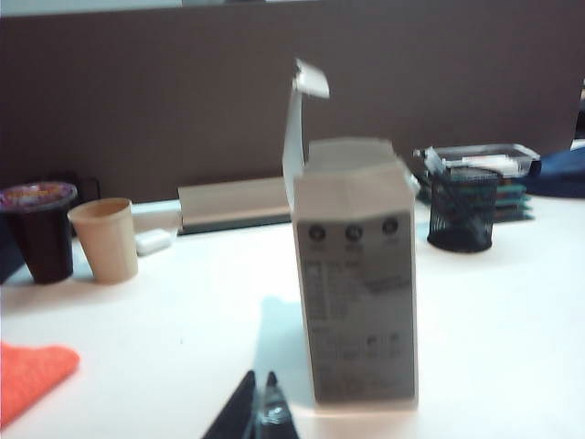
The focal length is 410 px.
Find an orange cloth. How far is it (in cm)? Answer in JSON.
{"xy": [33, 369], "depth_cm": 35.0}
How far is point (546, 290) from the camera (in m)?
0.45
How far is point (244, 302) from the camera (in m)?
0.47
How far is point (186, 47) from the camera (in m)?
0.67
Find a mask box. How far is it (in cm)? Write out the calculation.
Pixel: (362, 273)
Edge pixels: (295, 241), (413, 225)
Size in the image = √((413 - 295)² + (241 - 225)²) = 119 px
Physical size ≈ 7.4 cm
Depth = focal length × physical size / size in the image = 410 × 7.4 / 119 = 25.5 cm
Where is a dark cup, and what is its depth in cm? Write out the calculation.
Pixel: (42, 229)
Edge pixels: (38, 182), (38, 283)
Size in the image = 283 - 182 = 101 px
Physical size ≈ 13.0 cm
Depth = focal length × physical size / size in the image = 410 × 13.0 / 101 = 52.8 cm
